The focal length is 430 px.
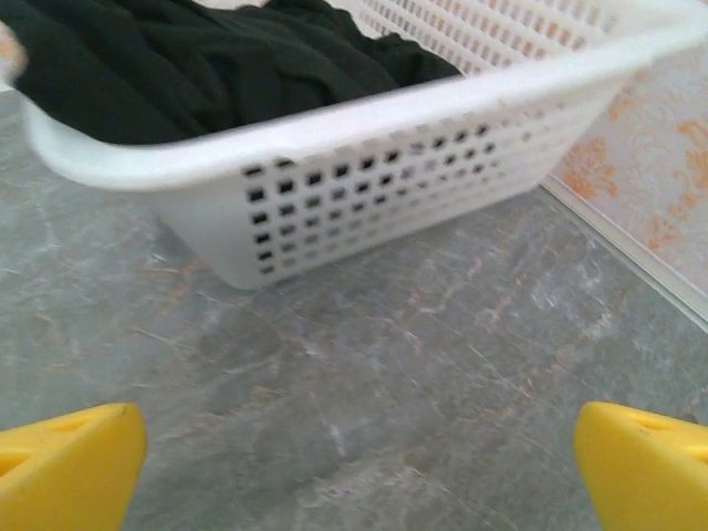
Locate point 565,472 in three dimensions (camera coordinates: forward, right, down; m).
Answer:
(0.159, 0.077, 0.078)

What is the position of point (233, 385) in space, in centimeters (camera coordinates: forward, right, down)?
(18.1, -5.2, 5.2)

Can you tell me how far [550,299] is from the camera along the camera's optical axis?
21.3 centimetres

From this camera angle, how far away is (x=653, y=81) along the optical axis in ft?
0.862

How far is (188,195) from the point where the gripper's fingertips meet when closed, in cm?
8.4

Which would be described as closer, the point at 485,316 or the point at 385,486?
the point at 385,486

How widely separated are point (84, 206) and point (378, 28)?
30.2cm

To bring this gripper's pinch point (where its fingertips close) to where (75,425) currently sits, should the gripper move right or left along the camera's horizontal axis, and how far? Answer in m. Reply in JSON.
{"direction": "left", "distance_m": 0.053}

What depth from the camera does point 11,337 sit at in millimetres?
195

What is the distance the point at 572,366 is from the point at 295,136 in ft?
0.507

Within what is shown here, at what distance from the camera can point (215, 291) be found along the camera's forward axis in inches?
8.42

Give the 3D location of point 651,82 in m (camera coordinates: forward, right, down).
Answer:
(0.264, 0.181, -0.111)

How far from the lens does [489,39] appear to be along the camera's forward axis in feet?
0.958

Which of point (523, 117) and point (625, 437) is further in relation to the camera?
point (523, 117)

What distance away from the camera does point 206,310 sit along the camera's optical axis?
0.206 meters

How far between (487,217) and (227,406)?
6.75 inches

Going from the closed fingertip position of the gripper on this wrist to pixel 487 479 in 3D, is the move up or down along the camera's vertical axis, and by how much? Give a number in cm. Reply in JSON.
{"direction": "down", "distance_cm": 4.5}

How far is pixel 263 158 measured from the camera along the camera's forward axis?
0.377 ft

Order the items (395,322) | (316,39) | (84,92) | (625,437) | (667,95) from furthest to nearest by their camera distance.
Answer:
(667,95) → (316,39) → (395,322) → (84,92) → (625,437)

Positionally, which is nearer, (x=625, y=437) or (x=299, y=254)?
(x=625, y=437)

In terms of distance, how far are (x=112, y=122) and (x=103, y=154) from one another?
0.059ft

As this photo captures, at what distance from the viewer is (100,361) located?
18.8cm

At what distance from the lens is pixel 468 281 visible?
0.219 m

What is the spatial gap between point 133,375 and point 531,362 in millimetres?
173

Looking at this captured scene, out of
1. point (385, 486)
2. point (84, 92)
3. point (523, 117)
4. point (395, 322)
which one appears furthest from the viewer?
point (395, 322)

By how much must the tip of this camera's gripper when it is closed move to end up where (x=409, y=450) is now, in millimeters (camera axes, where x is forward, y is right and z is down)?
(71, 19, 37)

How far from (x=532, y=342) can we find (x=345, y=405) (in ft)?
0.295
